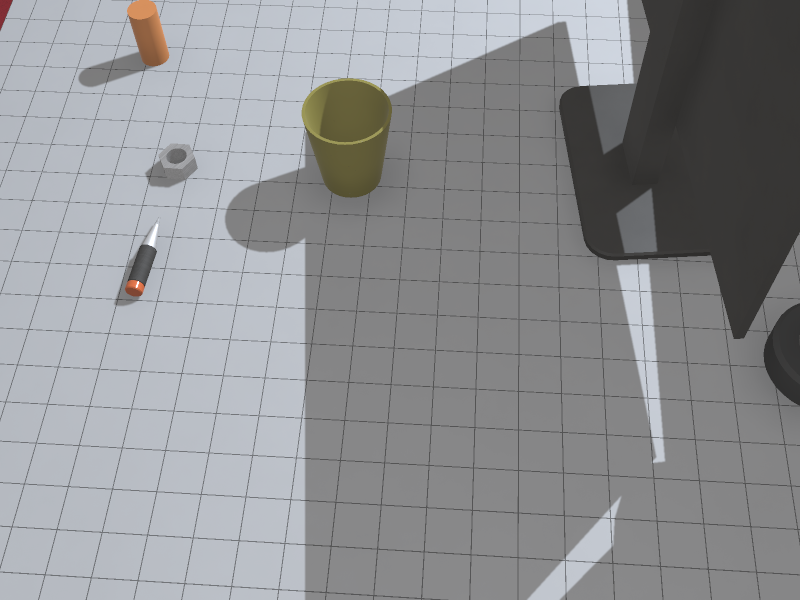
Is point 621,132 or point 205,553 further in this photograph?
point 621,132

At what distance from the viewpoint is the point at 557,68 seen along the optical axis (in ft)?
3.54

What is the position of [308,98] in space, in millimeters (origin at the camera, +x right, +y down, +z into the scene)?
(-85, -187, 936)

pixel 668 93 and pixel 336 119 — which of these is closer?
pixel 668 93

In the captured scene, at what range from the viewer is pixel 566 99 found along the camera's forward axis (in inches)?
40.98

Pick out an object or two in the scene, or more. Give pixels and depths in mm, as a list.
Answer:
- monitor (724, 138): 788 mm
- nut (175, 155): 1010 mm

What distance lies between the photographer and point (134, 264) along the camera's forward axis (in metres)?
0.93

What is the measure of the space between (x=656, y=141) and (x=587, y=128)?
0.350 feet

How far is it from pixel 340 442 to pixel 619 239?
0.33 m

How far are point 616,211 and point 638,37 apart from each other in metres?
0.26

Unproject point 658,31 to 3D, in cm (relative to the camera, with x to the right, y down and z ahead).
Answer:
(22.1, -23.0, 86.1)

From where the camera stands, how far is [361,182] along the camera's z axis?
3.165 ft

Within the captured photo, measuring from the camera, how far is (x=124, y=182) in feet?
3.29

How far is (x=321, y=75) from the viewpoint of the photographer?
1.08 m

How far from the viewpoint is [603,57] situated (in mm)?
1088

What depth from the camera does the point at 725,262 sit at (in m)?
0.80

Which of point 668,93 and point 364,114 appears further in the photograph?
point 364,114

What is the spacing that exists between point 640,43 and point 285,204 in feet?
1.42
